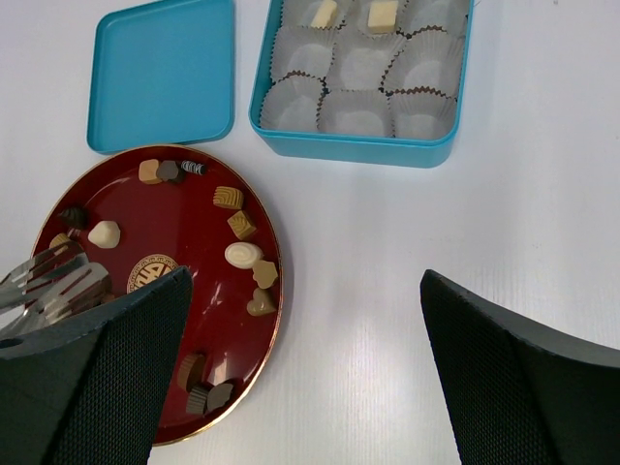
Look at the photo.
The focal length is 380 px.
Operator: Assuming the gripper stays put, which way should the red plate at pixel (165, 218) be moved to align with it? Answer left or right.
Robot: right
Operator: Would a straight-line move of 60 cm from the gripper's fingertips be too short to reach the lid?
Robot: no
